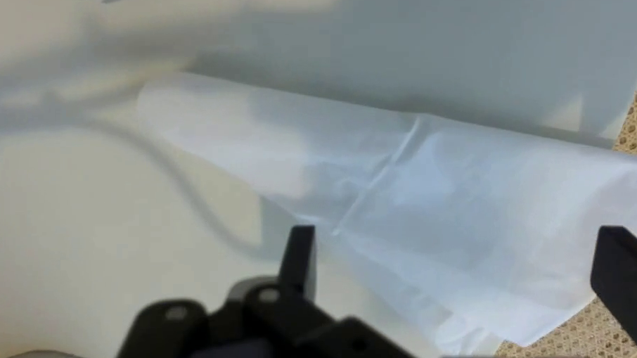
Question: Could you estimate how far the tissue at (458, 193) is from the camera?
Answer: Around 21.9cm.

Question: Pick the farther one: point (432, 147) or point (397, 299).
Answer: Point (397, 299).

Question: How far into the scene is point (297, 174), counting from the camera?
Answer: Around 22.1cm.

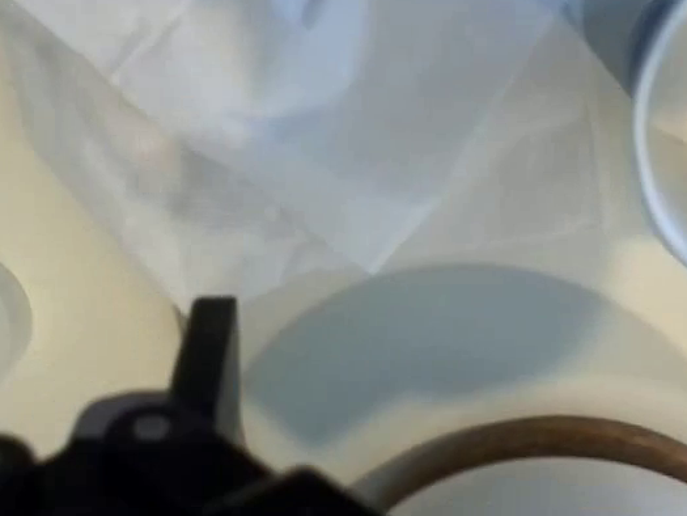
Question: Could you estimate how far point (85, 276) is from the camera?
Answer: Around 38.1cm.

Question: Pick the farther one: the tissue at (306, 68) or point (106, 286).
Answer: Point (106, 286).

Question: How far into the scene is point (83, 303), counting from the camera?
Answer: Around 38.5cm.

